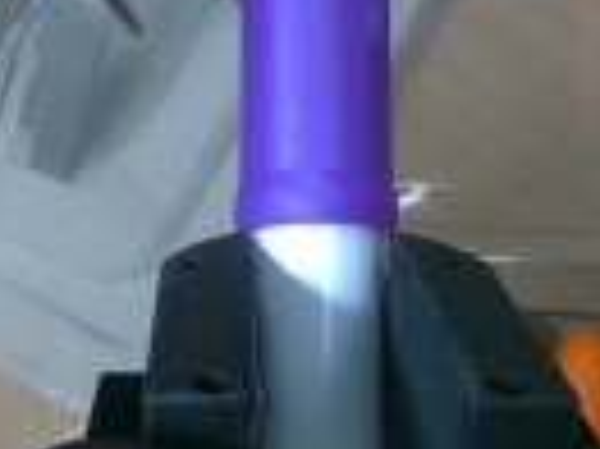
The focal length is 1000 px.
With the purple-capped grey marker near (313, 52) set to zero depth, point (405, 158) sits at seventeen centimetres.
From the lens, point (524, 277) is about twenty-six centimetres away.
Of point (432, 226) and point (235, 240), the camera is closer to point (235, 240).
